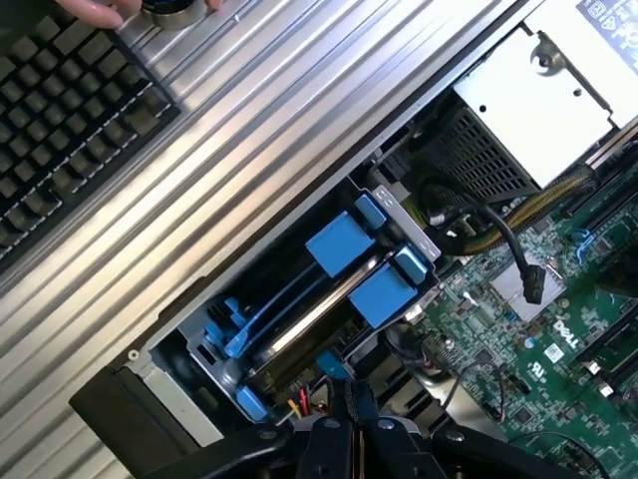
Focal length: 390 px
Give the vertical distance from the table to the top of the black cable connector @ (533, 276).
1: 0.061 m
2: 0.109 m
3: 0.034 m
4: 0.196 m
2: 0.109 m
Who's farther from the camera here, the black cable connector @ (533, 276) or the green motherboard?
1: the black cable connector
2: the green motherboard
2: the green motherboard
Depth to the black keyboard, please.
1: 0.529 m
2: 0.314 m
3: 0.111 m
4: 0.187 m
2: 0.314 m
